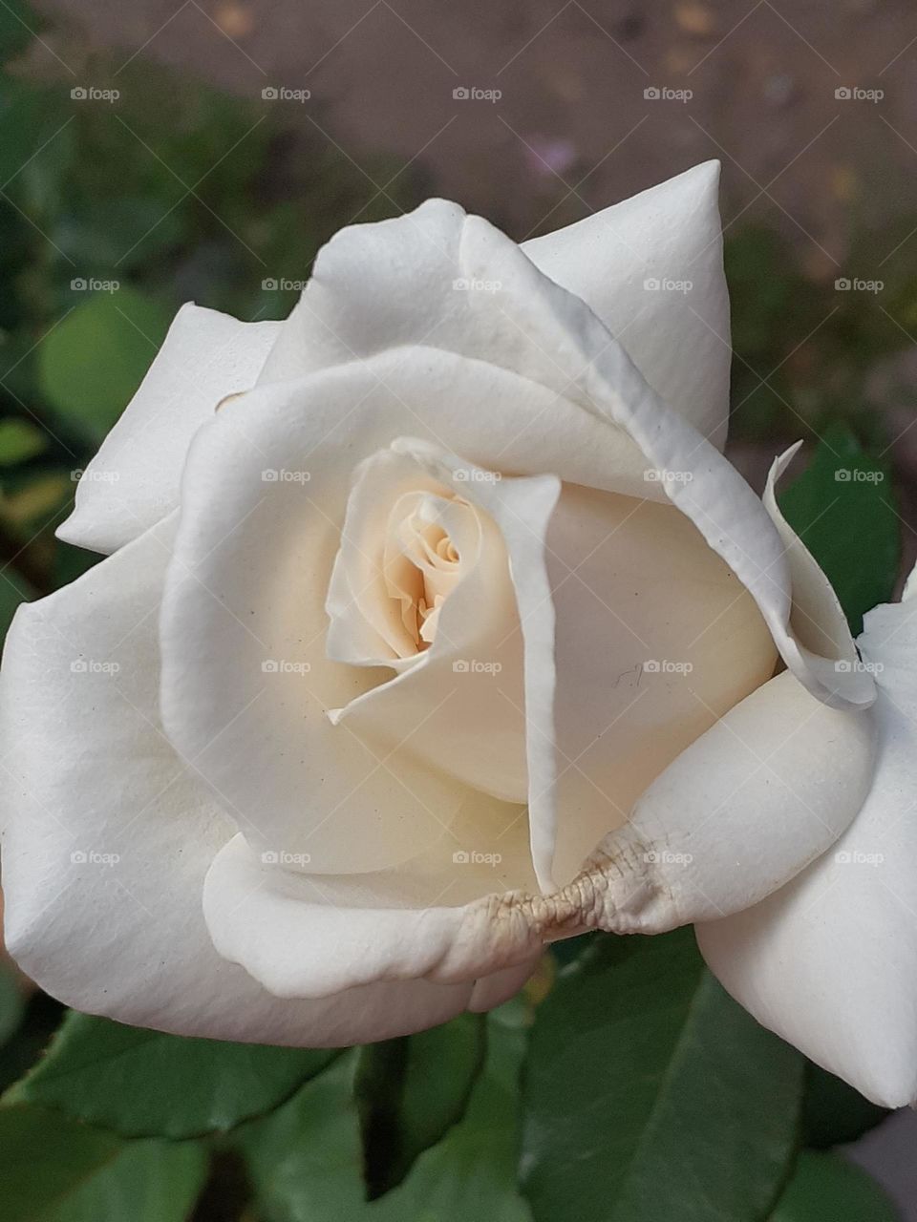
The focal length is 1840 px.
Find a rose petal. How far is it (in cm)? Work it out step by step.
Location: (551, 362)
Edges: (341, 230), (869, 684)
Span in pixels = √((869 − 341)² + (684 − 230)²) = 696 px
True span ≈ 6.8 cm
Distance = focal length × true span / span in pixels = 1840 × 6.8 / 696 = 18.0 cm
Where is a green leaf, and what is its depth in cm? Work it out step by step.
Location: (162, 1078)
Edges: (23, 1078), (319, 1070)
Span in pixels = √((319 − 23)² + (1078 − 1070)²) = 296 px
True span ≈ 4.3 cm
Distance = focal length × true span / span in pixels = 1840 × 4.3 / 296 = 26.7 cm
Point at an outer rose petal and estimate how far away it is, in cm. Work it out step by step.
Location: (361, 926)
Edges: (204, 912), (542, 946)
Span in pixels = √((542 − 204)² + (946 − 912)²) = 340 px
True span ≈ 3.3 cm
Distance = focal length × true span / span in pixels = 1840 × 3.3 / 340 = 17.9 cm
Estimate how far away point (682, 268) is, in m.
0.210
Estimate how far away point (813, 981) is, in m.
0.193
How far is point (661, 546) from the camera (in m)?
0.191
